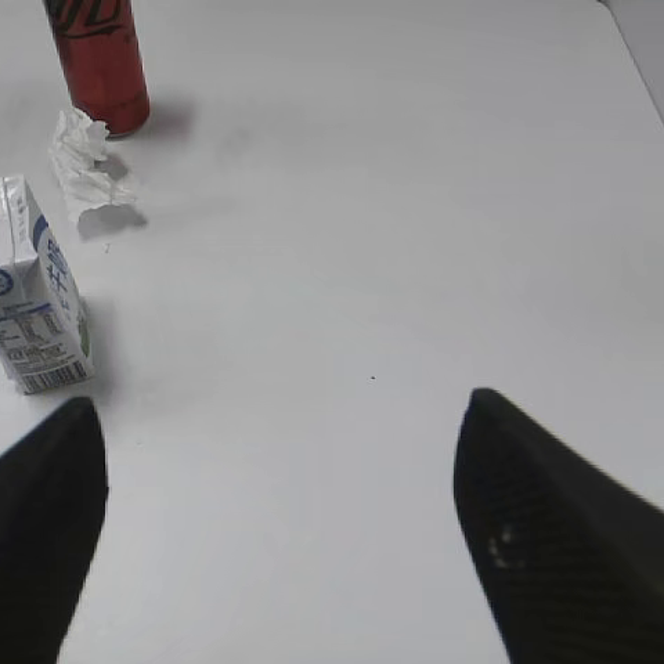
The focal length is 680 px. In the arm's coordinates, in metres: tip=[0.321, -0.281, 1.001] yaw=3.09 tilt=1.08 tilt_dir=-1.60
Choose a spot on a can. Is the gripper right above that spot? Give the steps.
Can: pixel (93, 31)
Going straight down, the gripper lands: below the image
Offset right in the image ≈ -0.125 m
Offset up in the image ≈ 0.363 m
Image right, in the arm's axes = (cos(yaw), sin(yaw)) = (cos(3.09), sin(3.09)) = (-0.999, 0.052)
Image up, in the arm's axes = (-sin(yaw), cos(yaw)) = (-0.052, -0.999)
Move = offset right · image right + offset up · image up = -0.125 · (-0.999, 0.052) + 0.363 · (-0.052, -0.999) = (0.106, -0.369) m
New position = tip + move = (0.321, -0.281) + (0.106, -0.369) = (0.427, -0.650) m
Length of the move = √(0.106² + (-0.369)²) = 0.384 m
Lined up (within 0.02 m)? 0.384 ≥ 0.02, so no
